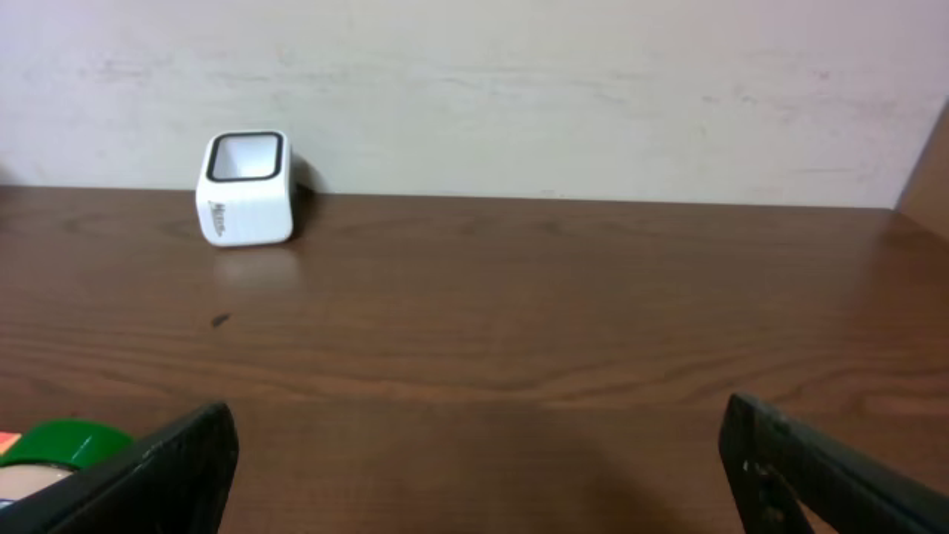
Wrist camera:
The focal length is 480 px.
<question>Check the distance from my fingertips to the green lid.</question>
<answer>8.4 inches.</answer>
